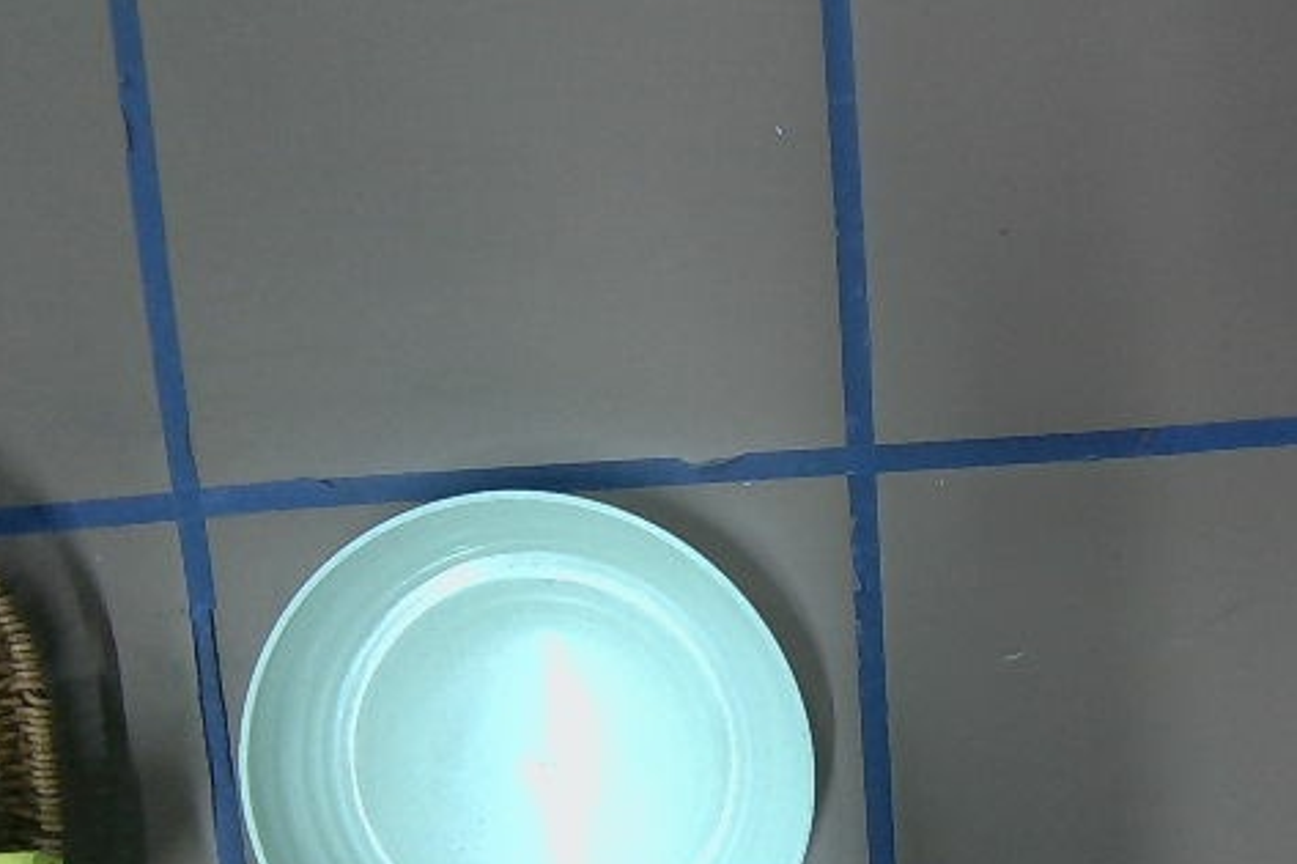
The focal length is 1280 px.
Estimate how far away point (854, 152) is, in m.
0.436
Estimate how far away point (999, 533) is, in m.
0.455
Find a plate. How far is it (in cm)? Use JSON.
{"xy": [519, 700], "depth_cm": 45.9}
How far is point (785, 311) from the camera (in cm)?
44.4
